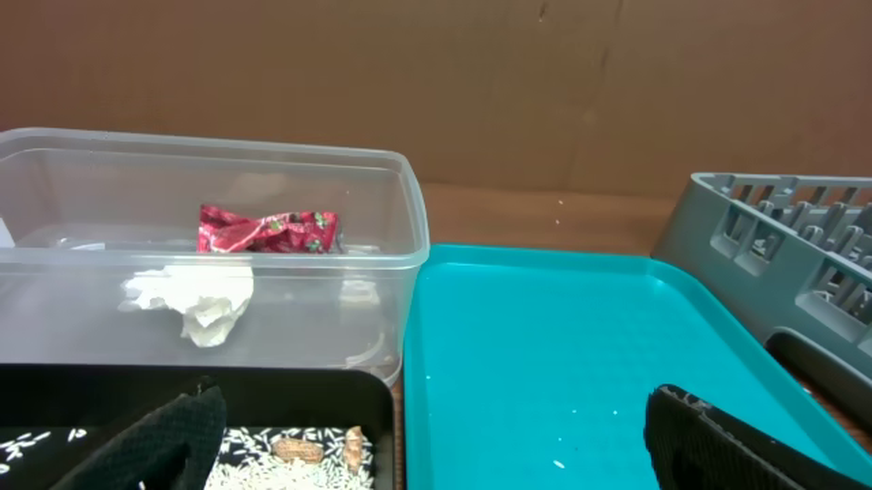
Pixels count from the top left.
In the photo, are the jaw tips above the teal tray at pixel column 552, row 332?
No.

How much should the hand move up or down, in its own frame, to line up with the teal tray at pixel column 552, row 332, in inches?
Go 6.2 inches down.

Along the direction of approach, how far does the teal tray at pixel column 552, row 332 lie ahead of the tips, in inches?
9.2 inches or so.

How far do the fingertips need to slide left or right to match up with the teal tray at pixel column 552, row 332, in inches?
My estimate is 3.9 inches to the right.

